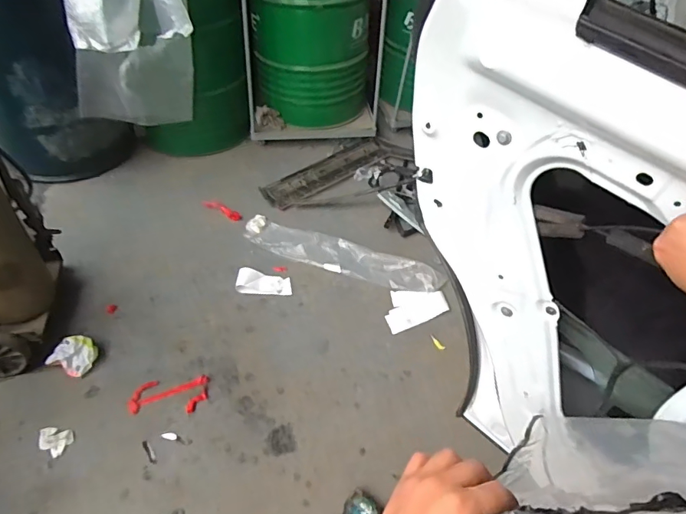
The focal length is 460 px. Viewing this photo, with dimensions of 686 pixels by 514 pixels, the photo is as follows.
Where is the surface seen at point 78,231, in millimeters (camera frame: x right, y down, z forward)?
(-1070, -102, 1860)

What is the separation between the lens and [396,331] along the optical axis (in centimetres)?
163.6

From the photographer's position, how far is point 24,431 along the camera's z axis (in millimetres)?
1281

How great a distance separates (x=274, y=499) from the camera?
1.19m

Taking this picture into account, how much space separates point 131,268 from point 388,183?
1.14 meters

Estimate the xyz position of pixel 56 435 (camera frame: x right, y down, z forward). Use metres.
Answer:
(-0.808, 0.504, 1.295)

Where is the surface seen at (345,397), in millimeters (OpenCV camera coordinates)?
(8, 443, 1432)

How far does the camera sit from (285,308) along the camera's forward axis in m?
1.65

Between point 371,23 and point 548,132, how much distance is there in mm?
1921

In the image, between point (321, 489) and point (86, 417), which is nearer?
point (321, 489)

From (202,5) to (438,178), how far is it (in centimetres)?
154.2

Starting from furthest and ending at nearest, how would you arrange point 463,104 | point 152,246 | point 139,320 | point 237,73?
1. point 237,73
2. point 152,246
3. point 139,320
4. point 463,104

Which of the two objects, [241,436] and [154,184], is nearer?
[241,436]

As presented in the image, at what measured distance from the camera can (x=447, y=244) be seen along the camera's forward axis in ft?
2.20

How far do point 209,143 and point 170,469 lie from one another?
4.798 feet

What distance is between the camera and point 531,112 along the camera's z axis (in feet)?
1.53

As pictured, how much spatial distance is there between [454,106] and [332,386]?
111.1 cm

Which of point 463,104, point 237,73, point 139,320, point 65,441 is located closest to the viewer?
point 463,104

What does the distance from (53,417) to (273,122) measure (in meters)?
1.56

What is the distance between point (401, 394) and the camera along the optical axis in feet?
4.76

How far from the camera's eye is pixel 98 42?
5.338 feet

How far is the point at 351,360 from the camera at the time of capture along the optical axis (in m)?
1.52
